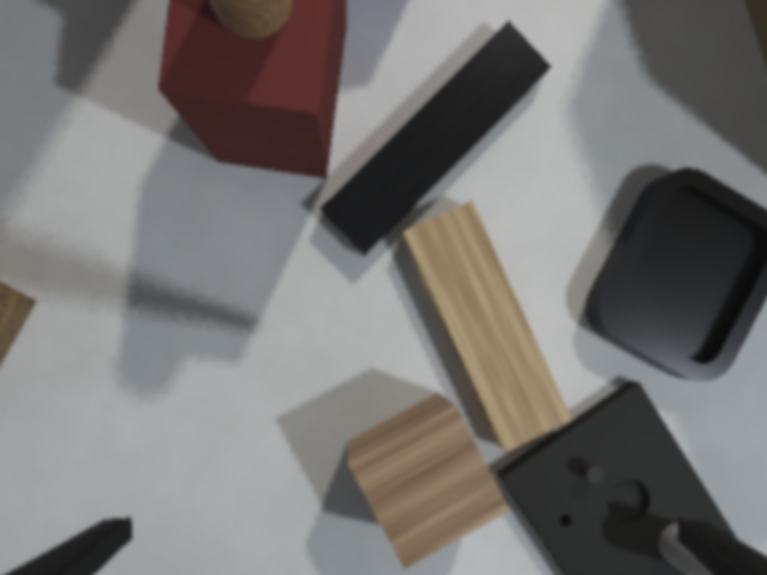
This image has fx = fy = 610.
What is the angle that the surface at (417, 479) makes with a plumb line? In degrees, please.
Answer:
90 degrees
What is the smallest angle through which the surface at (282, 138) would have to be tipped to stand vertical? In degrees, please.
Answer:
0 degrees
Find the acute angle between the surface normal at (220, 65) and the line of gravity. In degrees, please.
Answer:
0 degrees
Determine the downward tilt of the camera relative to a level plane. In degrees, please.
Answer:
85 degrees
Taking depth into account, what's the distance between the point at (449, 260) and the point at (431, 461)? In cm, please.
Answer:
8 cm
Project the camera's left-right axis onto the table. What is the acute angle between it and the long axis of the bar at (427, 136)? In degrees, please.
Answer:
45 degrees
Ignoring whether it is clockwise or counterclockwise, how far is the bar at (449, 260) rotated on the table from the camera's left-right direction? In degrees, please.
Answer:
65 degrees
